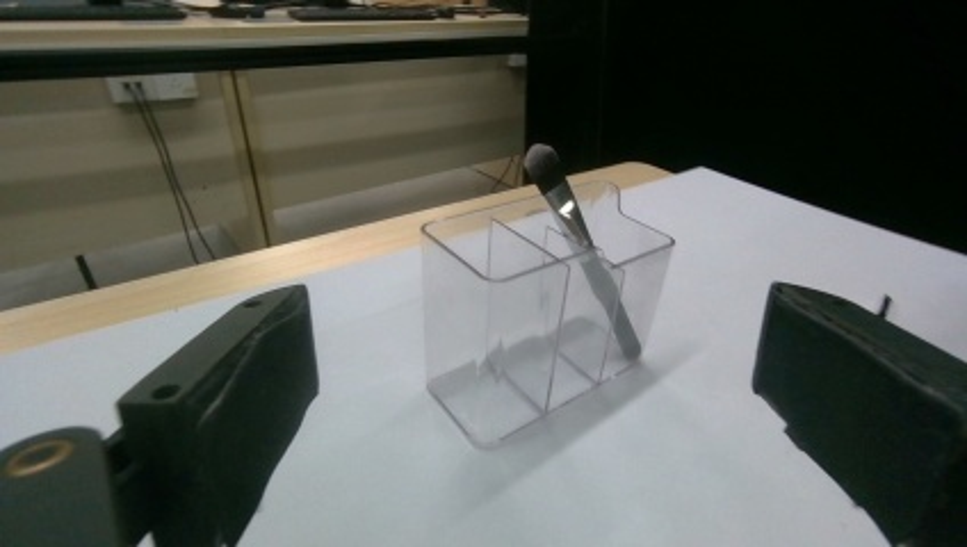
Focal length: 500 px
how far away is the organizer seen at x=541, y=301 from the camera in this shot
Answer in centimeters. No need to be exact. roughly 22 cm
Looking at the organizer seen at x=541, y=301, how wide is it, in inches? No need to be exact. roughly 5 in
